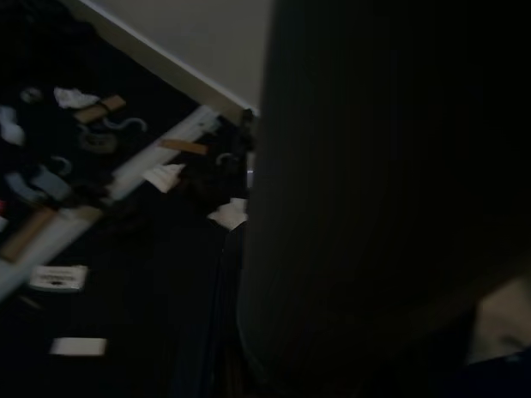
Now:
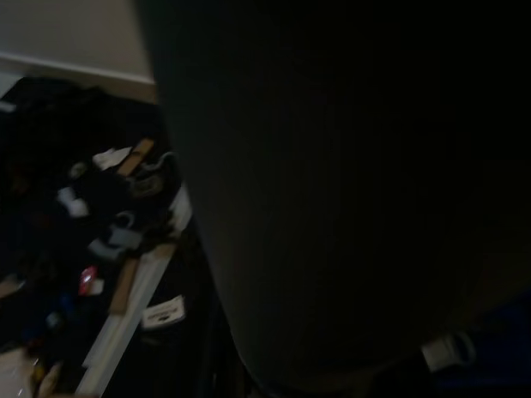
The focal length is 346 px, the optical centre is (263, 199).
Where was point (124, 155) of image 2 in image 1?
[89, 102]
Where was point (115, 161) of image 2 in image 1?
[77, 104]
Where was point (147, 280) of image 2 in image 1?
[55, 237]
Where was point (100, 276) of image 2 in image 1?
[4, 214]
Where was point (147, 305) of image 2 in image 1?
[45, 263]
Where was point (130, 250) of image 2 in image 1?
[52, 198]
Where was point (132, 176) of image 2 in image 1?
[88, 126]
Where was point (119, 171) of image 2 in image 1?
[76, 116]
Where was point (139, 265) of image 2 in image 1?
[54, 218]
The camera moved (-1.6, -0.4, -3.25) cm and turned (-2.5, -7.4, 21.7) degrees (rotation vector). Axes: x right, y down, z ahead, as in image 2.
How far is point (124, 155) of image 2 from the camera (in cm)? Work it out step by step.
In image 1: (89, 102)
Lens distortion: small
Corrected for the turn = (89, 102) rotated by (2.5, 7.4, -21.7) degrees = (115, 152)
Shift in x = 115 − 124 = -9 px, too small to triangulate
Depth by eye ≈ 100.3 cm
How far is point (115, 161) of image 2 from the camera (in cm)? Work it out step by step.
In image 1: (77, 104)
Lens distortion: small
Corrected for the turn = (77, 104) rotated by (2.5, 7.4, -21.7) degrees = (106, 158)
Shift in x = 106 − 115 = -9 px, too small to triangulate
Depth by eye ≈ 99.5 cm
